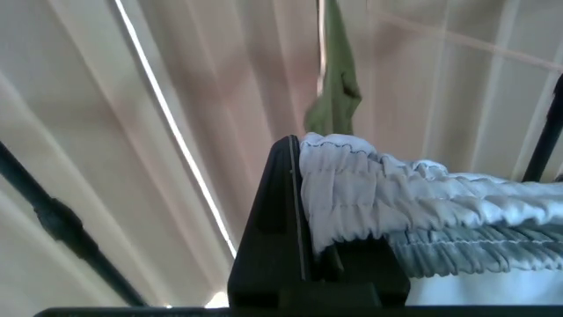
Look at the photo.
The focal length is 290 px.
**distance camera the surface at (127, 26)**
444 mm

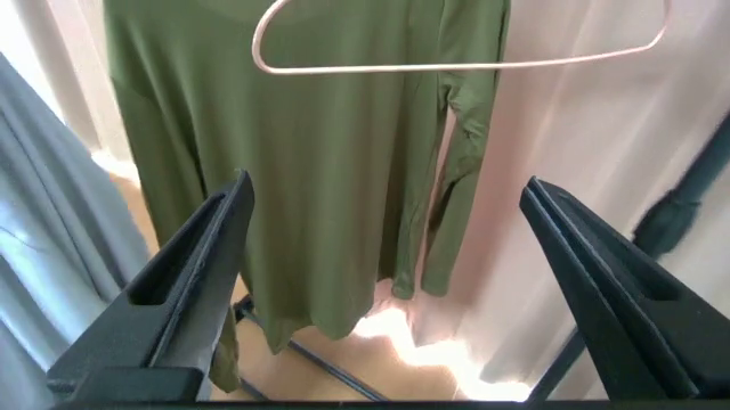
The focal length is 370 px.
**distance camera the surface at (305, 350)**
930 mm

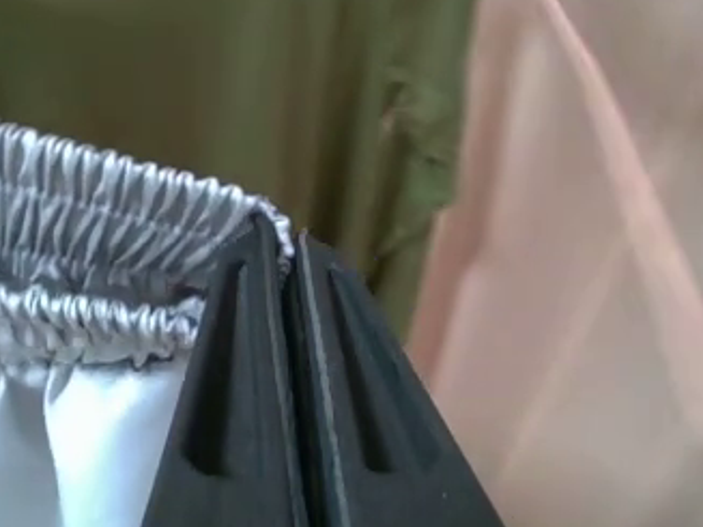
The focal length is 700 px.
**distance camera the surface at (366, 186)**
636 mm

